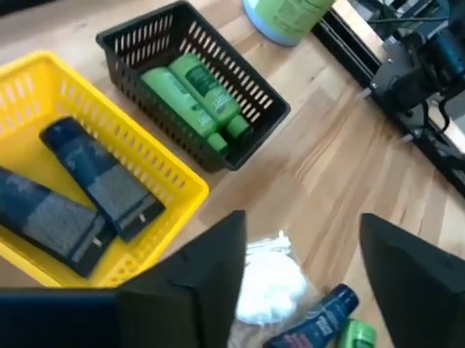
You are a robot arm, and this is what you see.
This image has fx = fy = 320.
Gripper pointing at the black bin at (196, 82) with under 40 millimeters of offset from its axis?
no
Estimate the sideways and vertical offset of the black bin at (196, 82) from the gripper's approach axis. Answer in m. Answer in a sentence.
To center the black bin at (196, 82) on the tool axis, the gripper moves 0.091 meters to the left and 0.037 meters up.
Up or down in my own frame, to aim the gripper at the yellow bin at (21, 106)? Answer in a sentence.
In the end effector's frame, pointing straight at the yellow bin at (21, 106) requires the gripper to move up.
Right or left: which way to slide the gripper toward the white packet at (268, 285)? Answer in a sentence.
Measured against the claw, the white packet at (268, 285) lies left.
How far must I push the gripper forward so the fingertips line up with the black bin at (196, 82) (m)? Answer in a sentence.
The remaining forward travel before the fingers are even with the black bin at (196, 82) is 0.233 meters.
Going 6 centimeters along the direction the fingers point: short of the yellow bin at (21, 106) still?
yes
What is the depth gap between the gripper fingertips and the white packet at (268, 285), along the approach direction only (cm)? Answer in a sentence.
Along the tool axis, the white packet at (268, 285) sits beyond the tool tip by 12.6 centimeters.
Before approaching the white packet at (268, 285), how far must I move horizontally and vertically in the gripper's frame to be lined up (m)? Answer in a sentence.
To center the white packet at (268, 285) on the tool axis, the gripper moves 0.016 meters to the left and 0.126 meters down.
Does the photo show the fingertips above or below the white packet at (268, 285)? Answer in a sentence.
The fingertips appear above the white packet at (268, 285) in the photo.
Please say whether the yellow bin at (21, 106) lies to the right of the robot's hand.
no
